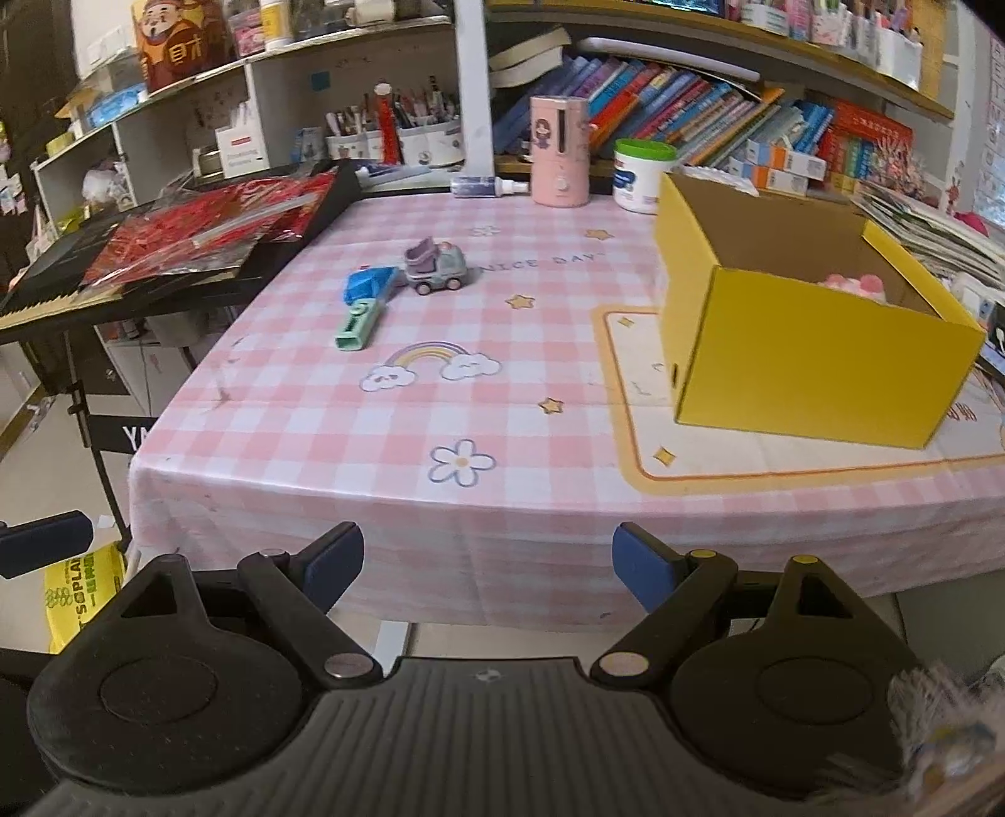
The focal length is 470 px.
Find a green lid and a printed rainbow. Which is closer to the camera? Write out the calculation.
Green lid: at (640, 148), depth ≈ 53.9 cm
Printed rainbow: at (438, 350), depth ≈ 37.3 cm
Compare the depths: 37.3 < 53.9
Closer: printed rainbow
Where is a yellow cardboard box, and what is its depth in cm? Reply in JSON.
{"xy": [765, 350], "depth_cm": 24.4}
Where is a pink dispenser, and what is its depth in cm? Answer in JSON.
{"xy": [559, 120], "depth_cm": 52.8}
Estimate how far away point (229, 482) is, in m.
0.284
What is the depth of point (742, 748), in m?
0.037
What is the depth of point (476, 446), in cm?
29.5
